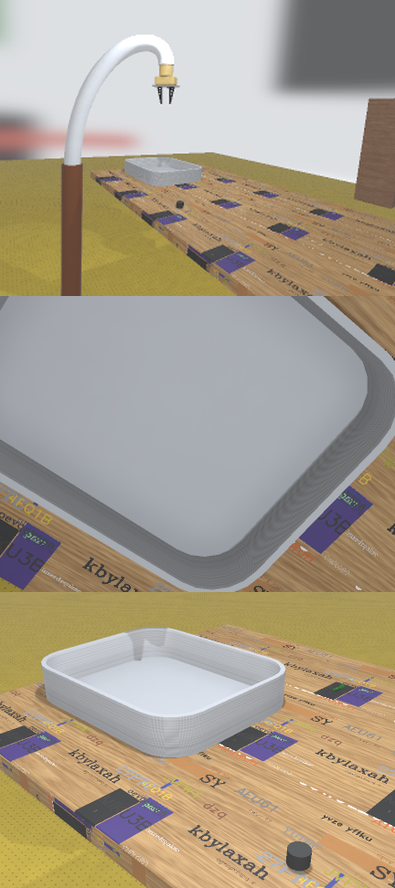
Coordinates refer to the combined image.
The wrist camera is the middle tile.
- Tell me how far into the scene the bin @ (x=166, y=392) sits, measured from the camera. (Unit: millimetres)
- Depth: 416 millimetres.
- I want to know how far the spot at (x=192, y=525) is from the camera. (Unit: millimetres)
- 466 millimetres.
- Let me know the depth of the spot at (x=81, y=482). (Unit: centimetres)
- 43.6 centimetres from the camera.
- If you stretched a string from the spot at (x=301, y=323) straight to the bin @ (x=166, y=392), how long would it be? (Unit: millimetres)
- 126 millimetres or so.
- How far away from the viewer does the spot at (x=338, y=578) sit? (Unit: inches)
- Its depth is about 20.2 inches.
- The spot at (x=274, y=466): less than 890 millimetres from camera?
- Yes
